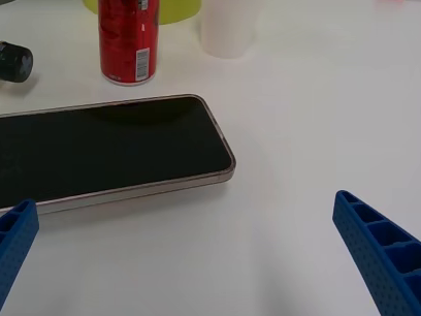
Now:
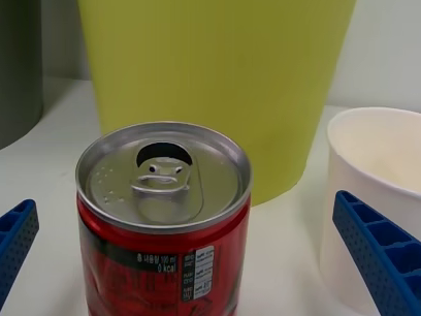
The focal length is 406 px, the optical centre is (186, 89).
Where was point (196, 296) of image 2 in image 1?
[142, 9]
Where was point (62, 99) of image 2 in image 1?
out of view
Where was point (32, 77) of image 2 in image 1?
out of view
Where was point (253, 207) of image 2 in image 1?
[169, 24]
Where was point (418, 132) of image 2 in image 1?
out of view
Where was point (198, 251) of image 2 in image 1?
out of view
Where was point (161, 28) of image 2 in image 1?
out of view
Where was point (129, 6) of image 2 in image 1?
out of view
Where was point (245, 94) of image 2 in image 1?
out of view
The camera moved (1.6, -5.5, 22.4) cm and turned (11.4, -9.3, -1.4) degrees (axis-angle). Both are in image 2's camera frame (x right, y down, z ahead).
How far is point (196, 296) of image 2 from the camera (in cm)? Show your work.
Same point in image 1: (142, 9)
Lens distortion: small
With the camera's turn undone = (142, 9) rotated by (-11.4, 9.3, 1.4) degrees = (209, 91)
Disparity in y = 91 - 296 = -205 px
Pixels from centre = 91 - 89 = 2 px
Depth = (focal length * move down - pixels from centre * move ahead) / disparity = (406 * (-5.5) - 2 * 22.4) / (-205) = (-2233 - 44.8) / (-205) = -2277.8 / (-205) = 11.1 cm
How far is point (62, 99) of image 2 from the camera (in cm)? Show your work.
Same point in image 1: out of view, so can't triangulate
Depth by eye ~ 38.2 cm
